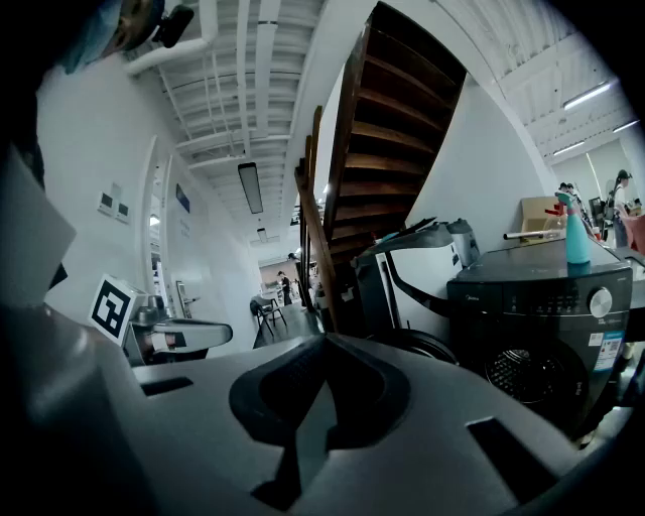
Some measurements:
Estimate the real-world distance between the surface at (239, 166) and the wooden staircase at pixel (389, 141). No need to be exact.
Just about 151 cm.
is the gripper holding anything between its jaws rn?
No, nothing in the jaws.
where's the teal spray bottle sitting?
It's on top of the black front-loading machine with the round door.
nearer the camera? the surface at (243, 206) or the wooden staircase at pixel (389, 141)
Looks like the wooden staircase at pixel (389, 141).
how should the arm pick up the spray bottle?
Grip it gently around the body, keep it upright and stay off the trigger so it doesn't spray.
